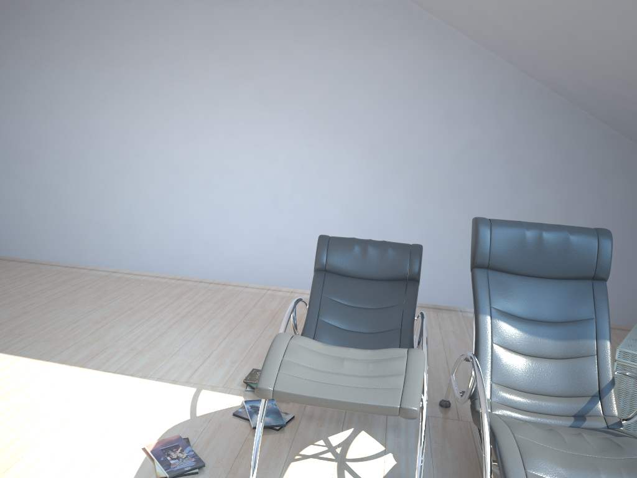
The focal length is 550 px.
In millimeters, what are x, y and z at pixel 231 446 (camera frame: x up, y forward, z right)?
(-1096, 2913, -458)

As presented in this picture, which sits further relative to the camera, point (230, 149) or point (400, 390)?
point (230, 149)

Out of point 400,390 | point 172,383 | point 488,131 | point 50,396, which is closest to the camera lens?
point 400,390

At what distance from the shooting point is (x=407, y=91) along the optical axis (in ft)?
17.4

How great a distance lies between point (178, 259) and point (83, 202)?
3.97 ft

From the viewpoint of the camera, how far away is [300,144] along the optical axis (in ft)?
18.2

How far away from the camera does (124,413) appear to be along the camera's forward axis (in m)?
3.16

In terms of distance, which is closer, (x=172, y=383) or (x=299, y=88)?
(x=172, y=383)

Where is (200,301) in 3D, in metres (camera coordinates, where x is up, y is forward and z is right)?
(-0.60, 5.29, -1.13)

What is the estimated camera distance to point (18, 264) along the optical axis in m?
6.11

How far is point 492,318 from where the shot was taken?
2.92 meters

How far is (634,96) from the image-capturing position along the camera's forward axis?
3.85 meters

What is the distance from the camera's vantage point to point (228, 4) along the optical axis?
5.40 m

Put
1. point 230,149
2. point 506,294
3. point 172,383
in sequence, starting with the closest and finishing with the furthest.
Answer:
point 506,294, point 172,383, point 230,149

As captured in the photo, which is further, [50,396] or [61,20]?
[61,20]

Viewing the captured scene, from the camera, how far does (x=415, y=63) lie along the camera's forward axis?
5.24 m

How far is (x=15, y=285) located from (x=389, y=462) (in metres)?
4.20

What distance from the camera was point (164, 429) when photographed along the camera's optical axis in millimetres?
3026

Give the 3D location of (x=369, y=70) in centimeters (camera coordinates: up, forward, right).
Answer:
(162, 531, 49)

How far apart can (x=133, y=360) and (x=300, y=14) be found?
353 centimetres

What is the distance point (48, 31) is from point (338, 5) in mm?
3028

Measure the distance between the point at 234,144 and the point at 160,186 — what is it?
932 mm

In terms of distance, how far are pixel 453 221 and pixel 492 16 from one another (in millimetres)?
1996
